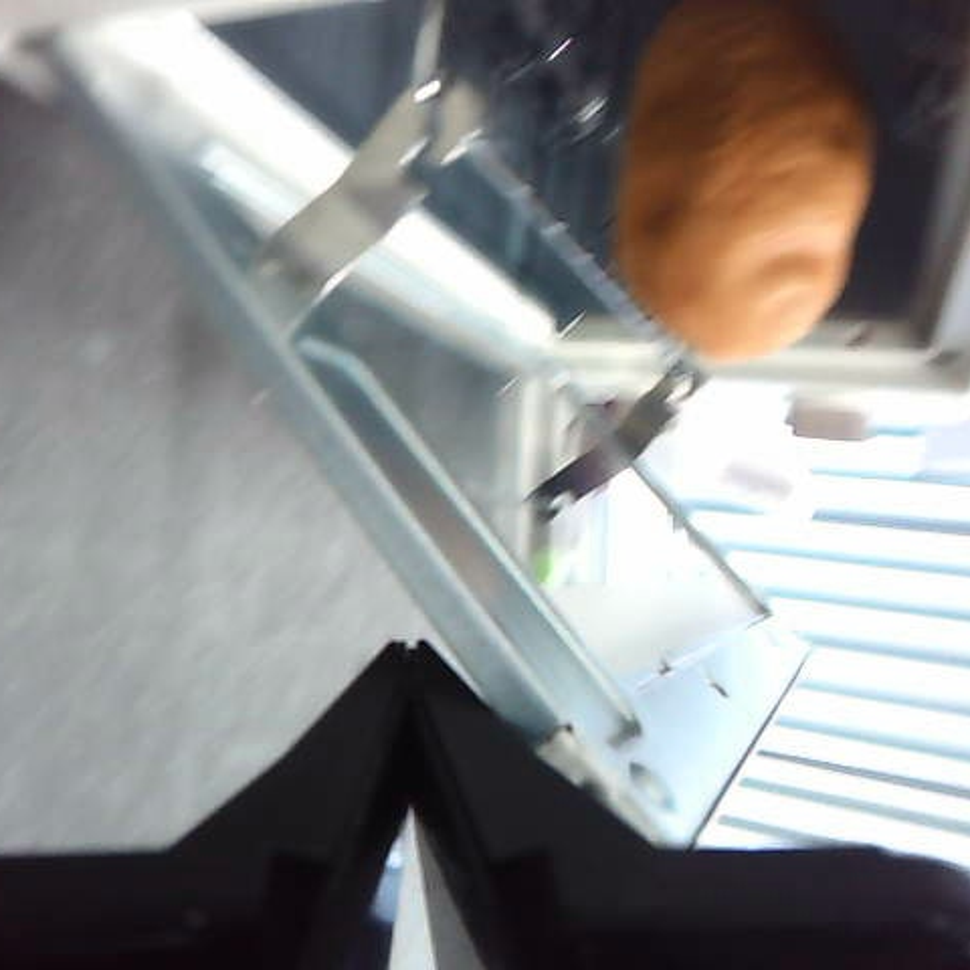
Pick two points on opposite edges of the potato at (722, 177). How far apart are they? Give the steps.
Actual size ≈ 5.9 cm
Endpoints: (622, 167), (869, 193)
Apparent size = √((869 - 622)² + (193 - 167)²) = 248 px
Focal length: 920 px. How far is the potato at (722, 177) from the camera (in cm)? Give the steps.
Depth = focal length × actual size / apparent size = 920 × 5.9 / 248 = 21.9 cm
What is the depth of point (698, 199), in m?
0.22
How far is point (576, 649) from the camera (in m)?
0.14
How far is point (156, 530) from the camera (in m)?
0.26
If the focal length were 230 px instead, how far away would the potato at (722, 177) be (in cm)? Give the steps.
Depth = focal length × actual size / apparent size = 230 × 5.9 / 248 = 5.5 cm
